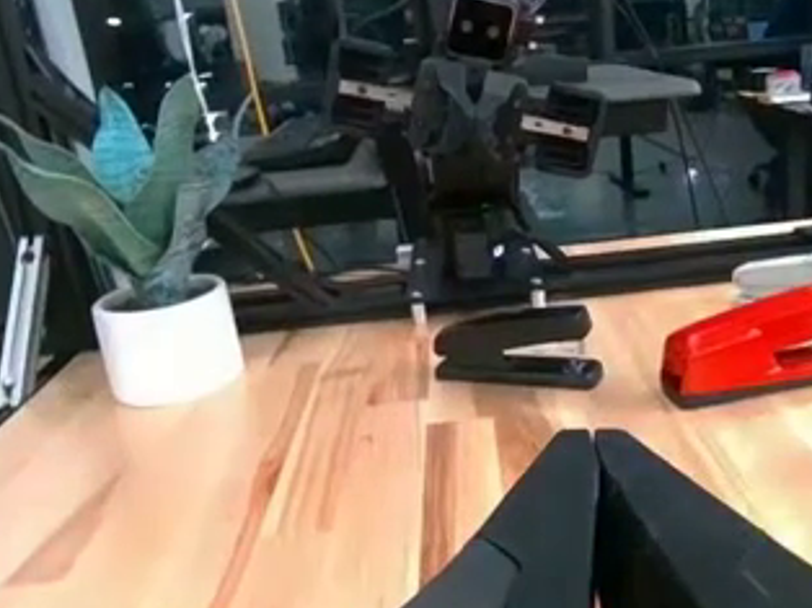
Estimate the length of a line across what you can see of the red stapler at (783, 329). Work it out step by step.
Actual span: about 5.7 cm
Endpoints: (776, 297), (795, 383)
Apparent span = sqrt((795 - 776)^2 + (383 - 297)^2) = 88 px
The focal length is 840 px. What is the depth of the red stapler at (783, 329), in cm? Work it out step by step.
Distance = focal length * actual span / apparent span = 840 * 5.7 / 88 = 54.4 cm
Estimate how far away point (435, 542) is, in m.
0.420
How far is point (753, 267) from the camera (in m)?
0.683
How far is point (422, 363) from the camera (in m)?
0.642
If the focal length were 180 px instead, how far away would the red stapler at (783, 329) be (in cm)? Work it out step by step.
Distance = focal length * actual span / apparent span = 180 * 5.7 / 88 = 11.7 cm
